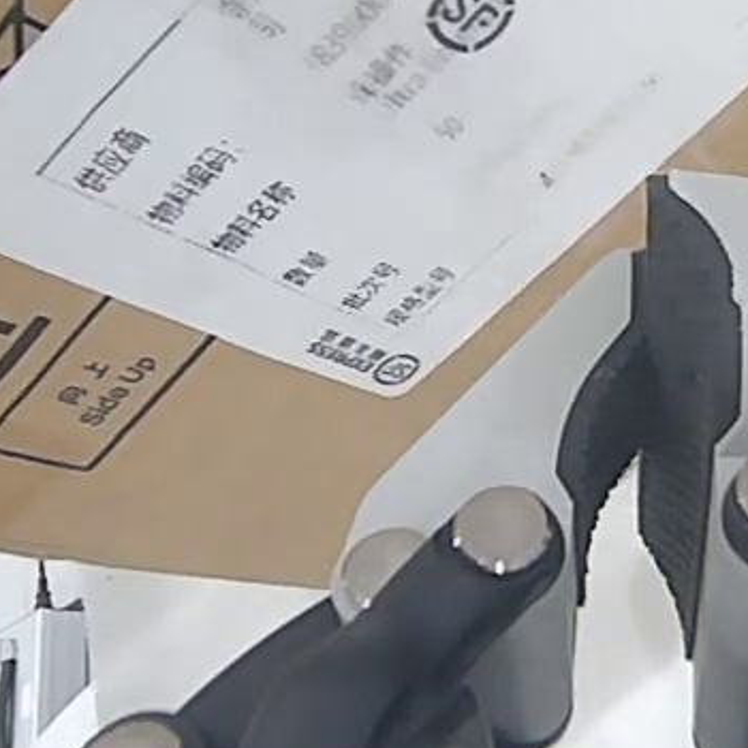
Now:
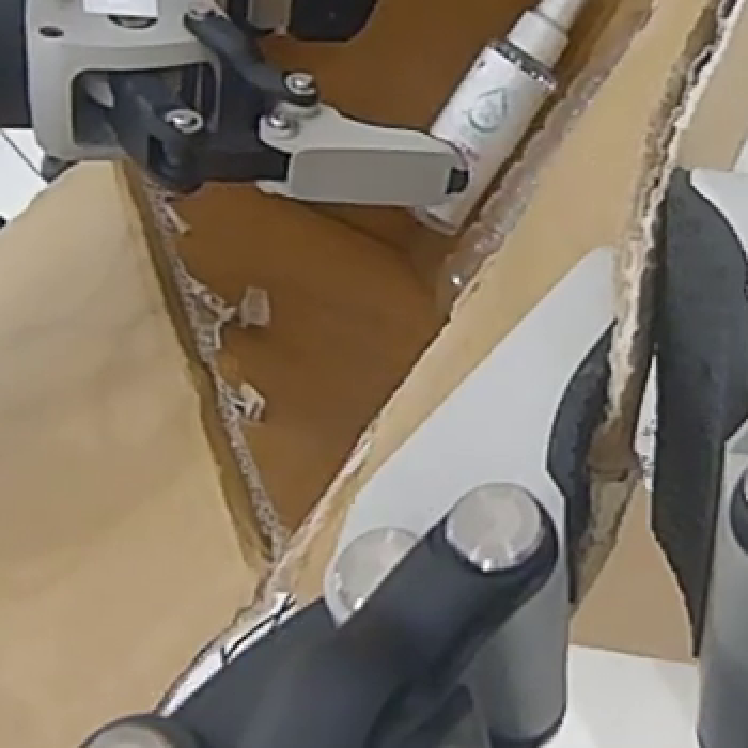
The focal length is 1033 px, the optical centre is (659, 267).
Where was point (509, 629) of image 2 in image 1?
on the gripper
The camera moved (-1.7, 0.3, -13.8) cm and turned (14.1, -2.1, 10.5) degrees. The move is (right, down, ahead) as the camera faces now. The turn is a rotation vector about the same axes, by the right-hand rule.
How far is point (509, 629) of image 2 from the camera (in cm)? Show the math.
In image 1: it moves with the camera, so can't triangulate
Estimated depth ~ 8.1 cm
